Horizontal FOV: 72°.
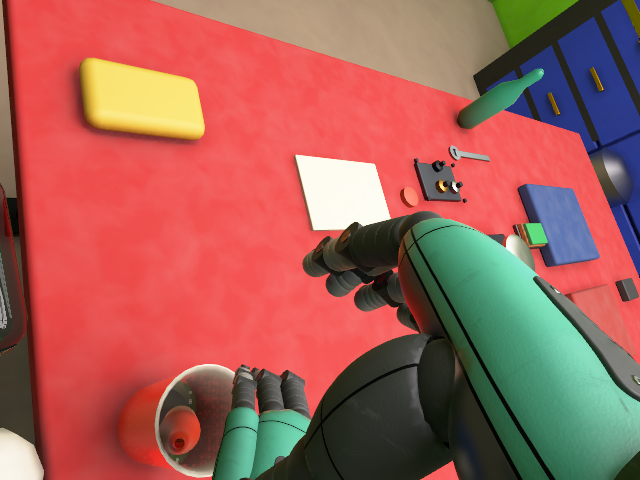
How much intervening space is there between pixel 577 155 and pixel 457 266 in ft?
6.116

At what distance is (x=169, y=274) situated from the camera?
57.0 cm

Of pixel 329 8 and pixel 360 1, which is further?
pixel 360 1

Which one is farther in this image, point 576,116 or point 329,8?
point 576,116

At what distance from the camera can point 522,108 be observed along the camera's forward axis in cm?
294.0

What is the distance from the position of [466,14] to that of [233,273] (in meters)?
3.692

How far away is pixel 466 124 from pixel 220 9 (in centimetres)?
127.8

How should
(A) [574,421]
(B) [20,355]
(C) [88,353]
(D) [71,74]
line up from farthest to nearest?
(B) [20,355], (D) [71,74], (C) [88,353], (A) [574,421]

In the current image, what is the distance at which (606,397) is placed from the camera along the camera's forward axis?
2.89 inches

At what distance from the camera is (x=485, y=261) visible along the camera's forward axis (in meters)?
0.108

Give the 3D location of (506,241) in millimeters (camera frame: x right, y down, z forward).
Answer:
(404, 3, 960)

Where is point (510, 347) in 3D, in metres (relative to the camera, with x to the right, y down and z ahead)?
(0.036, 0.020, 0.084)

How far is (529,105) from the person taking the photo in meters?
2.904

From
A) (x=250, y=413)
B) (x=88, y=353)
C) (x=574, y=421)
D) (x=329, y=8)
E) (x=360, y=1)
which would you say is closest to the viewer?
(x=574, y=421)

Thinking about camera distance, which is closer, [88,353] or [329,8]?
[88,353]

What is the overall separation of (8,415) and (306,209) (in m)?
0.873

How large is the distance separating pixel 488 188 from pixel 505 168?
0.151 metres

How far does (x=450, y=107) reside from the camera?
1192 mm

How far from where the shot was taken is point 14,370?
3.461ft

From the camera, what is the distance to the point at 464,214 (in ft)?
3.451

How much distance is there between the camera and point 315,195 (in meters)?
0.765

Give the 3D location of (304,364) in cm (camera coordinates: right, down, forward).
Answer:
(-2.3, 18.2, 64.7)

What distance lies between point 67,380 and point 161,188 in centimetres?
26.3
